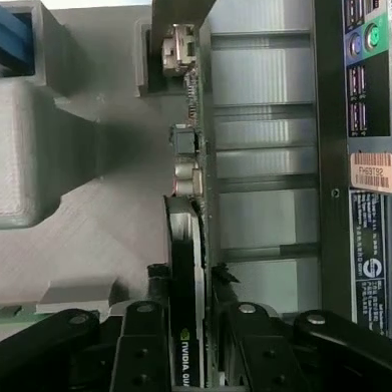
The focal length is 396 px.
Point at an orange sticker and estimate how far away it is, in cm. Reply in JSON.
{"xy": [373, 172], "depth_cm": 18.4}
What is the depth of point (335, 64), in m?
0.204
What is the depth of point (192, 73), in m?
0.143
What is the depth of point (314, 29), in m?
0.204
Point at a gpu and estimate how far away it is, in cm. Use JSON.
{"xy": [185, 233], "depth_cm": 13.9}
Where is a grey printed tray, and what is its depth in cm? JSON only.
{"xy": [103, 213], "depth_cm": 21.5}
